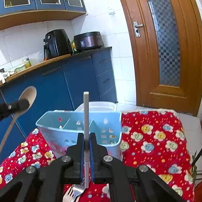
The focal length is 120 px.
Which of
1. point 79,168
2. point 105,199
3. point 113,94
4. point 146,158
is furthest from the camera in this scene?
point 113,94

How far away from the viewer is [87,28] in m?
1.326

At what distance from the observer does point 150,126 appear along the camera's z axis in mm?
352

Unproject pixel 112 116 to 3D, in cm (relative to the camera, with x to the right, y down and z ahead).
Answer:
(2.4, 3.2, 23.9)

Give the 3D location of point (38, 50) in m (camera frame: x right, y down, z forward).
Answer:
(-0.669, -0.576, 1.057)

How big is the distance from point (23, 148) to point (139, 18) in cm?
140.9

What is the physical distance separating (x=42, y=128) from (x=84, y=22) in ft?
5.086

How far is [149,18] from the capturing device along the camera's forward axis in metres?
0.897

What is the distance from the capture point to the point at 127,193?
4.6 centimetres

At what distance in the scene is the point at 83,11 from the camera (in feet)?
3.725

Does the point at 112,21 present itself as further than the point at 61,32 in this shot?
Yes

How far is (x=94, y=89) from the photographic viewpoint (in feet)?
3.891

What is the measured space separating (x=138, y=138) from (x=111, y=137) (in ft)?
0.370

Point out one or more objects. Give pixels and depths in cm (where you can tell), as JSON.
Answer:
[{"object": "red flowered cloth", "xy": [157, 142], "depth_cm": 29.8}, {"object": "light blue utensil box", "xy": [81, 126]}, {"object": "wooden door", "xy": [166, 41], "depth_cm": 94.8}, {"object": "air fryer", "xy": [57, 43], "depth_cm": 89.6}, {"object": "white-handled fork", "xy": [86, 112], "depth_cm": 10.2}, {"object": "cooker", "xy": [88, 41], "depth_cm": 110.8}]

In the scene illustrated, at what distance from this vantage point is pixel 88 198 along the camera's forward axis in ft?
0.600

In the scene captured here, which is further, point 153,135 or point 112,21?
point 112,21

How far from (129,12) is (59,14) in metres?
0.772

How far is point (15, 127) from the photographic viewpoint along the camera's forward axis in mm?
546
